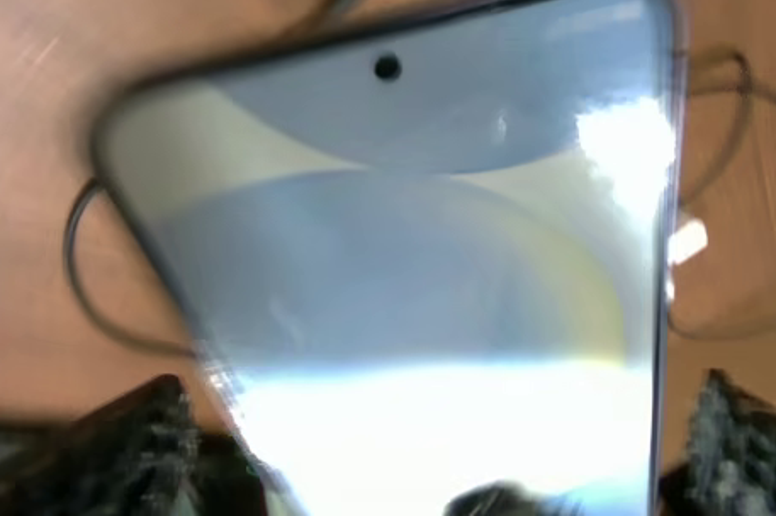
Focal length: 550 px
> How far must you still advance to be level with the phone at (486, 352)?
6 millimetres
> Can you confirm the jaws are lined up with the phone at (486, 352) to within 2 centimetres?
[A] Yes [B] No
A
